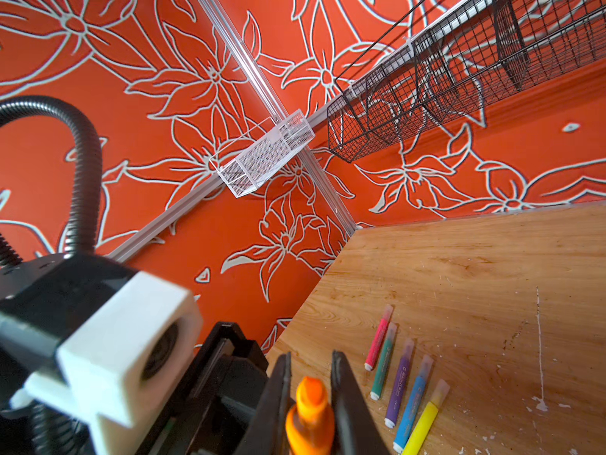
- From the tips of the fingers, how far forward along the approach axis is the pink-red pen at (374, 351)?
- 26.4 cm
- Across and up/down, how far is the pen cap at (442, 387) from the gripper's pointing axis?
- 19.8 cm right / 29.0 cm down
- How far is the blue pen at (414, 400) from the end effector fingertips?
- 38.3 cm
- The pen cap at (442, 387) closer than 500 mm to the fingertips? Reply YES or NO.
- YES
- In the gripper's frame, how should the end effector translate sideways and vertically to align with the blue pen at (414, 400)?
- 15.8 cm right / 30.9 cm down
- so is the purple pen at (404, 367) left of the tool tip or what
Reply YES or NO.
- NO
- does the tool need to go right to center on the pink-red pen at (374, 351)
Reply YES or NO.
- YES
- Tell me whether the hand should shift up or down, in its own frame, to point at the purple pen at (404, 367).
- down
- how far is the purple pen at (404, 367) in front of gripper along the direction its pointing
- 21.4 cm
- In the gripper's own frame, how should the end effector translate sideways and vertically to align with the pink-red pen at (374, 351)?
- 12.3 cm right / 33.9 cm down
